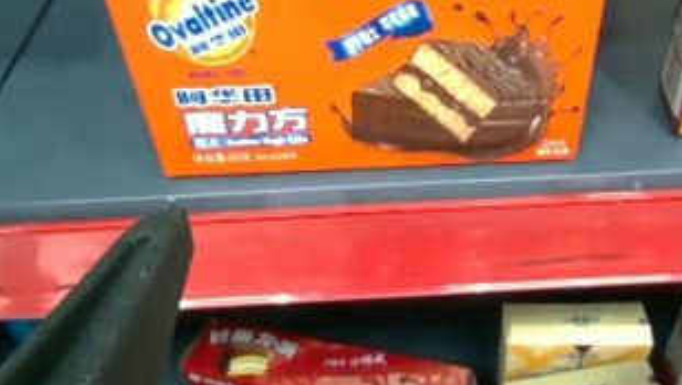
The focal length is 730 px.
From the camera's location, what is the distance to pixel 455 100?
0.907 ft

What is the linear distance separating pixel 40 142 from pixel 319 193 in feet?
0.450

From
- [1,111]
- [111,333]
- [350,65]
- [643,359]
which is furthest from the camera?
[643,359]

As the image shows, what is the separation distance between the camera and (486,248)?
0.960 feet

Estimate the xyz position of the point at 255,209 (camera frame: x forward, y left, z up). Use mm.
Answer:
(298, 33, -7)

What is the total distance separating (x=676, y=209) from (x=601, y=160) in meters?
0.037

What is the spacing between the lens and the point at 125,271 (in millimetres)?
104

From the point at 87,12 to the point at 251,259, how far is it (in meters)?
0.205

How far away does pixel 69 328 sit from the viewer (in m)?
0.092

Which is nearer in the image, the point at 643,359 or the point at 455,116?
the point at 455,116

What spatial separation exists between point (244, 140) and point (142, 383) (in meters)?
0.199

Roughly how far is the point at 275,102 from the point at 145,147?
0.263ft

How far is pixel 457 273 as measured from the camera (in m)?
0.300

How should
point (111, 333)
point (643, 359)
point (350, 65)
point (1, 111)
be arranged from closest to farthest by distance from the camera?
1. point (111, 333)
2. point (350, 65)
3. point (1, 111)
4. point (643, 359)

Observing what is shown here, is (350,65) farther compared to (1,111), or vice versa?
(1,111)

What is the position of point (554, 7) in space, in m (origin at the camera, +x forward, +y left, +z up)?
(0.250, -0.075, 0.064)

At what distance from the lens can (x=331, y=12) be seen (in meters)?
0.256

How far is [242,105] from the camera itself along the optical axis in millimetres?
283

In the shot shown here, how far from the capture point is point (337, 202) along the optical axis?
0.961 feet

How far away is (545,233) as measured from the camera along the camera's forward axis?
11.33 inches

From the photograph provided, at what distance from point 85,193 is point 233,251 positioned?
66mm

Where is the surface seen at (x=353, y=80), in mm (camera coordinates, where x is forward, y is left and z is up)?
(273, -5, 41)
